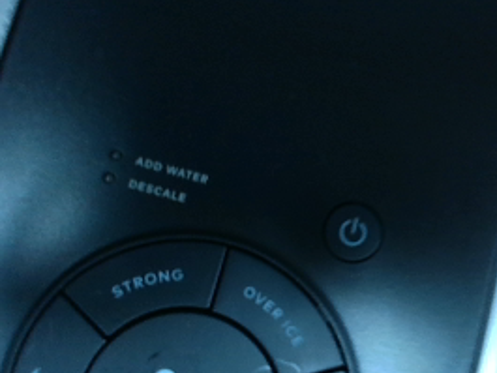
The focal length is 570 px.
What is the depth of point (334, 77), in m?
0.120
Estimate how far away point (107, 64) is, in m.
0.117
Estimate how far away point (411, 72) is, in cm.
12.1
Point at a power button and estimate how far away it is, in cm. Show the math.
Position in the image: (353, 229)
Edge pixels: (354, 205), (354, 261)
Apparent span = 261 - 205 = 56 px
True span: about 1.1 cm
Depth = focal length * true span / apparent span = 570 * 1.1 / 56 = 11.2 cm
